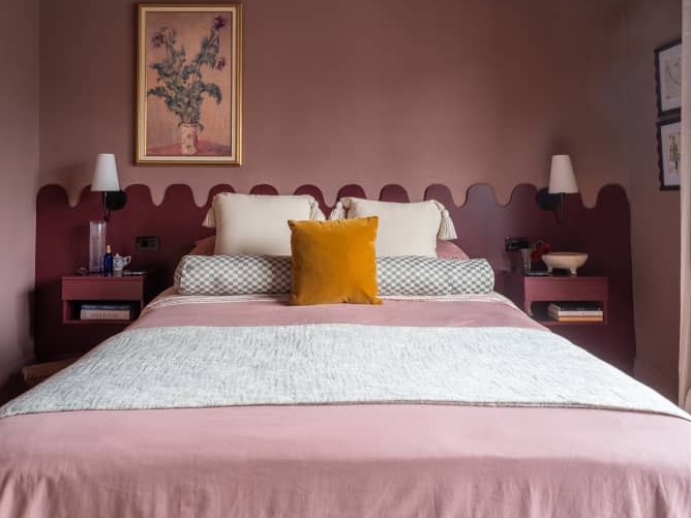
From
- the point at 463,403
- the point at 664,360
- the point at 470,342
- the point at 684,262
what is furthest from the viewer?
the point at 664,360

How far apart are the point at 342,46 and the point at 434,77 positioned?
0.56 metres

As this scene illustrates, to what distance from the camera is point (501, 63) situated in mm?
3438

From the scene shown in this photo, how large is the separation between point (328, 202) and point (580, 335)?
1.64 meters

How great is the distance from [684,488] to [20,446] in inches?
47.1

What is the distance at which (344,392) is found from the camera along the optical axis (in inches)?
50.2

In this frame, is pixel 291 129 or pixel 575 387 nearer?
pixel 575 387

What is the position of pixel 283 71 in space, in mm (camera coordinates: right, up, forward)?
(-359, 1087, 3386)

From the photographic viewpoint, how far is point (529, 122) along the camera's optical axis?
3444 millimetres

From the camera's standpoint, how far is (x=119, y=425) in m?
1.10

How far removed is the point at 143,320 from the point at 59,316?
4.87ft

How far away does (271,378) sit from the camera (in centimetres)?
138

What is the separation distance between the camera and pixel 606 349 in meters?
3.42

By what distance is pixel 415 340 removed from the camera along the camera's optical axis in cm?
178

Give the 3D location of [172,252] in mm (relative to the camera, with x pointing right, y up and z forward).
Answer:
(-1017, 36, 3385)

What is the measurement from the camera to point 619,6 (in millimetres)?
3431

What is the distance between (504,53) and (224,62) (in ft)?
5.31

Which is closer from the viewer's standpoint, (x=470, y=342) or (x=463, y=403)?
(x=463, y=403)

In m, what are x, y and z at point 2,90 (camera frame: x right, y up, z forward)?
(-1.75, 0.86, 2.92)

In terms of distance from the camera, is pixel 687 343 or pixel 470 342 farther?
pixel 687 343

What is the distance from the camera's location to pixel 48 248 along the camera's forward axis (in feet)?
11.0

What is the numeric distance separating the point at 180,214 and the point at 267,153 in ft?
2.03

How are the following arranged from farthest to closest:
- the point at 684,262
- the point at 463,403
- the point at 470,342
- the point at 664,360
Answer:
1. the point at 664,360
2. the point at 684,262
3. the point at 470,342
4. the point at 463,403
